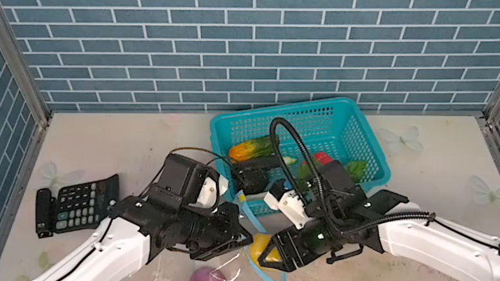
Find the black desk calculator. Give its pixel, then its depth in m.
(70, 198), 1.048 m
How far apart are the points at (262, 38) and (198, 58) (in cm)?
16.1
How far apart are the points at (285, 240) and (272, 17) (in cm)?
52.8
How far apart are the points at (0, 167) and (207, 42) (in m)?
0.551
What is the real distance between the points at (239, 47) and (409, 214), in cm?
63.3
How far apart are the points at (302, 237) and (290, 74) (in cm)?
52.1
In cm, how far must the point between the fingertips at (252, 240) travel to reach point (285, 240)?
7.5
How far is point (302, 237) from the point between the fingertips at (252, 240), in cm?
9.5
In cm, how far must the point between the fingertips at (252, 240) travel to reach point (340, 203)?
19.3
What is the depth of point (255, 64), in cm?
115.3
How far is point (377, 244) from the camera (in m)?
0.644
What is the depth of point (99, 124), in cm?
122.8
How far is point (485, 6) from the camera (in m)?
1.034
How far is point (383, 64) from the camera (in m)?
1.150
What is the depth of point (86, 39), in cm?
109.3
